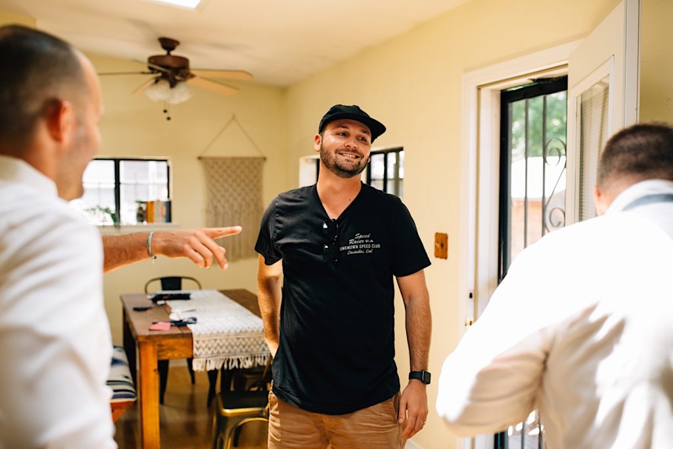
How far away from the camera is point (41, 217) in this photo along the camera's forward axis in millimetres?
775

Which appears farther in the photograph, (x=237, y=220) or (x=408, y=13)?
(x=237, y=220)

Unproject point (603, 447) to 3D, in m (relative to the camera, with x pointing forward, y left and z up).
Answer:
(1.06, -0.47, -0.39)

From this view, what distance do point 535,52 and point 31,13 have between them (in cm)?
363

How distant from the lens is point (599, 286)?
3.43 ft

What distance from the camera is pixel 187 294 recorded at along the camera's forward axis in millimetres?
4711

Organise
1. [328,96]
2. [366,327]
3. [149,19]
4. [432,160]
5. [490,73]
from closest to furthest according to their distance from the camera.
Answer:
[366,327], [490,73], [432,160], [149,19], [328,96]

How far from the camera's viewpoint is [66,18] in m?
4.54

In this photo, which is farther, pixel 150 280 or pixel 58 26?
pixel 150 280

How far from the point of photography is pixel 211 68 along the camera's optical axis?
18.9ft

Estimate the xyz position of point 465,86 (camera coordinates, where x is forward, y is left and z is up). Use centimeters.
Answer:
(324, -69, 74)

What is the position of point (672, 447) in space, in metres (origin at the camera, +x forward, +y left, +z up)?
(1.01, -0.56, -0.37)

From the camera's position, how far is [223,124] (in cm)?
636

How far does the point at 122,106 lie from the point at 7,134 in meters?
5.44

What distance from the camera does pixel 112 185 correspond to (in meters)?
6.03

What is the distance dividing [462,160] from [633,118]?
1.53 metres

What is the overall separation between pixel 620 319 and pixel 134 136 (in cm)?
564

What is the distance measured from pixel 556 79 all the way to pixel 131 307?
3.14 meters

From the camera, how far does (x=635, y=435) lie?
1.02m

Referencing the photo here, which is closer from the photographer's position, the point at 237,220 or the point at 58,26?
the point at 58,26

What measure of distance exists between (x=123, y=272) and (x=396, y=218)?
445cm

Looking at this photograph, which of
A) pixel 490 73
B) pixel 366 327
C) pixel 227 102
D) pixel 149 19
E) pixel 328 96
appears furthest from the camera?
pixel 227 102

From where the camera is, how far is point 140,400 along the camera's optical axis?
11.1 ft
